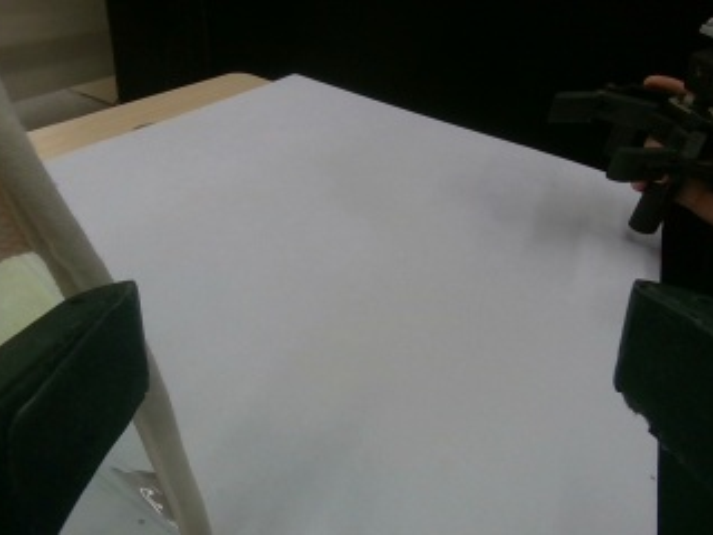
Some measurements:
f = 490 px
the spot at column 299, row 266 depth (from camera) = 35.3 cm
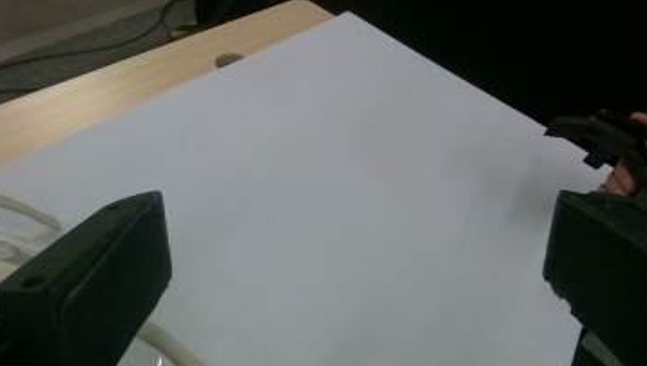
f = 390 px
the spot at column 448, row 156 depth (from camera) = 49.8 cm
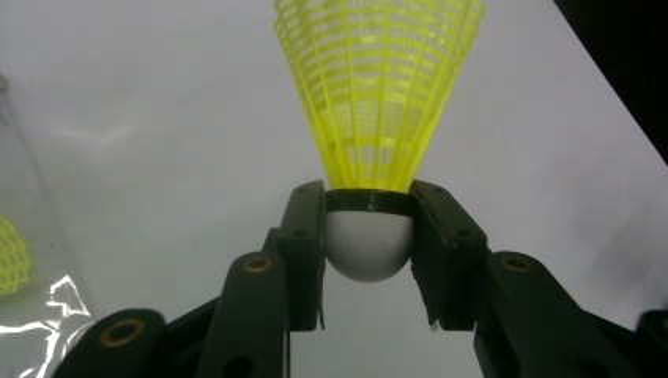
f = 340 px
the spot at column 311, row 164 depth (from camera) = 24.8 cm
